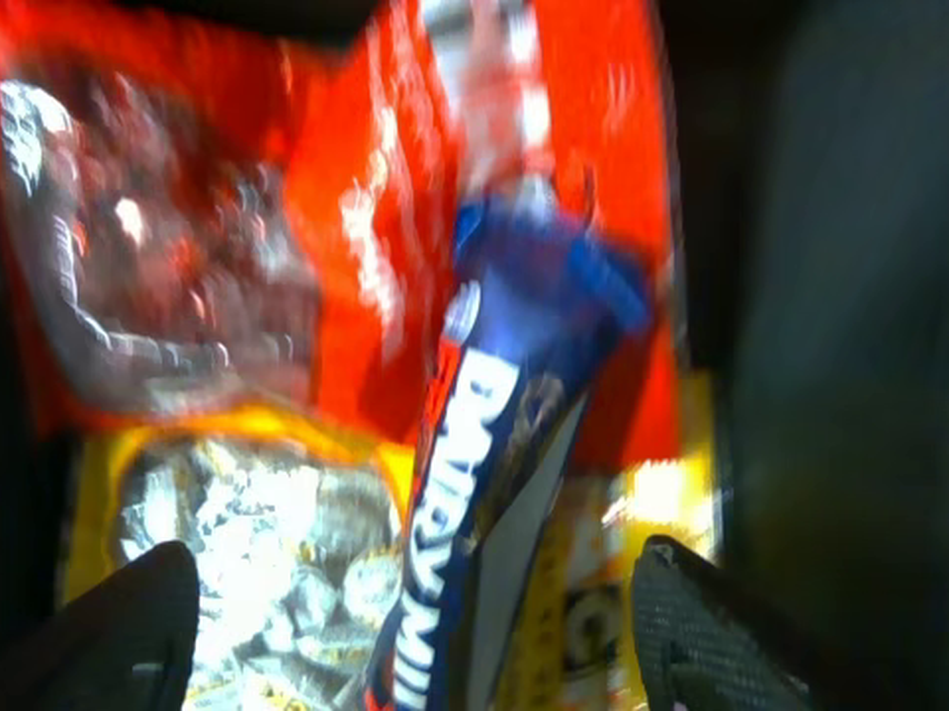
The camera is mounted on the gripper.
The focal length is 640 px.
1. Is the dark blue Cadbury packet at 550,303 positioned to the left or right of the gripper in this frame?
Right.
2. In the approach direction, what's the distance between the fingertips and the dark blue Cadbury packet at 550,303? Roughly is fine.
Close to 0.03 meters.
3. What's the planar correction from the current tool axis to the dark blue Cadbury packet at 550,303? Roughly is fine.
Move the gripper 0.02 meters to the right and 0.04 meters up.
